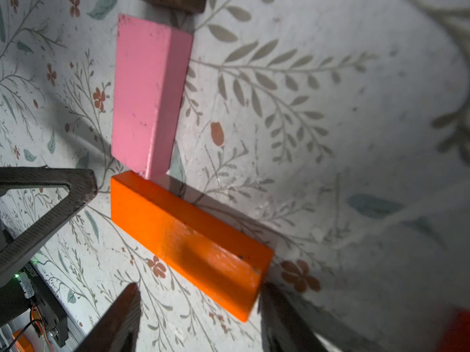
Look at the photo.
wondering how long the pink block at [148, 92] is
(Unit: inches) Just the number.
2.3
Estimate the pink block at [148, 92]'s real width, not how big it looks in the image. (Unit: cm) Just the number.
3.1
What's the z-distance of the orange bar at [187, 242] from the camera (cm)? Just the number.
9.5
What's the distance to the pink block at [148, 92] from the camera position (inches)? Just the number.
3.5
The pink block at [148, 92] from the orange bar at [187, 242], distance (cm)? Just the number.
6.0
